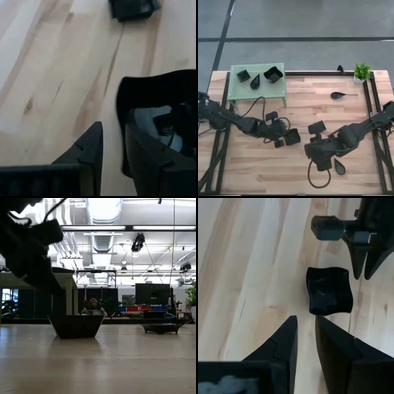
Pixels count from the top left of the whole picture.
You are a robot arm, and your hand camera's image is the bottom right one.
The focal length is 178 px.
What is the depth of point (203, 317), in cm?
29.3
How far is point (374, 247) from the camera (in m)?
0.28
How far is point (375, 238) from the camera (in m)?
0.27
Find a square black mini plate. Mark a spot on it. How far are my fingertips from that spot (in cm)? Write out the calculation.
Where the fingertips would meet: at (310, 325), depth ≈ 10.9 cm
Square black mini plate: at (330, 297), depth ≈ 34.4 cm
Forward = object depth − fingertip depth = 34.4 − 10.9 = 23.5 cm
Right of the fingertips ≈ 6.1 cm
Down from the fingertips ≈ -1.4 cm
Total distance = √(forward² + right² + down²) = √(23.5² + 6.1² + (-1.4)²) = 24.3 cm
